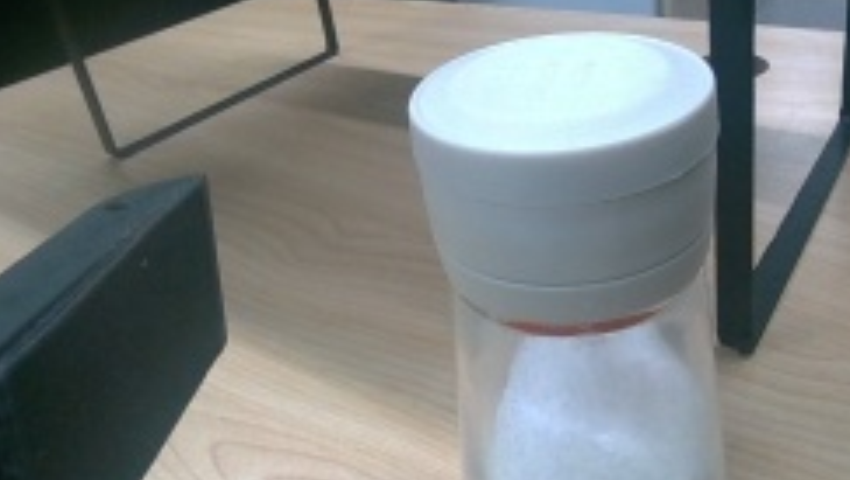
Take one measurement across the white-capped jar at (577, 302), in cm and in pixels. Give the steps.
Physical size ≈ 5.0 cm
Edge pixels: (455, 307), (707, 298)
Size in the image = √((707 − 455)² + (307 − 298)²) = 252 px
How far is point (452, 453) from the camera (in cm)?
24.7
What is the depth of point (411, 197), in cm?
39.7
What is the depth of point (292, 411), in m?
0.270
